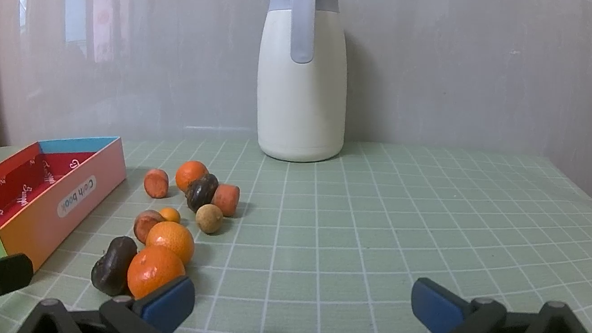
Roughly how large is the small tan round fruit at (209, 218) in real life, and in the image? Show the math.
True span ≈ 2.5 cm
Edge pixels: (199, 208), (219, 228)
Apparent span = √((219 − 199)² + (228 − 208)²) = 28 px
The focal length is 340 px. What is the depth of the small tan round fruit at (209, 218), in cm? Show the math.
Depth = focal length × true span / apparent span = 340 × 2.5 / 28 = 30.4 cm
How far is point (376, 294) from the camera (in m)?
0.235
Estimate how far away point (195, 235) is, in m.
0.299
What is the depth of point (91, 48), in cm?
51.6
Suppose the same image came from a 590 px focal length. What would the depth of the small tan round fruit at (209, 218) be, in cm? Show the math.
Depth = focal length × true span / apparent span = 590 × 2.5 / 28 = 52.7 cm
